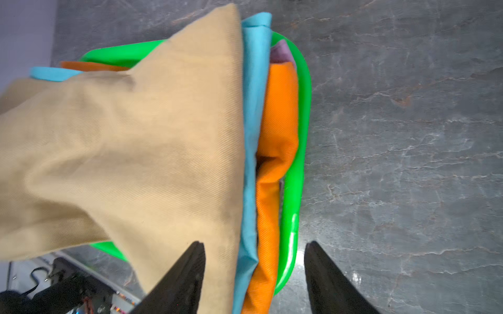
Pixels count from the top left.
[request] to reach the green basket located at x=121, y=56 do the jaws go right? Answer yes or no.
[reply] no
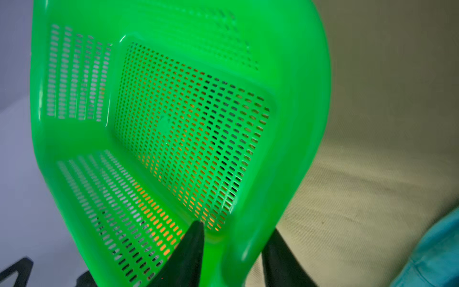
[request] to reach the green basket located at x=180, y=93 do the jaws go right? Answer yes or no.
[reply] no
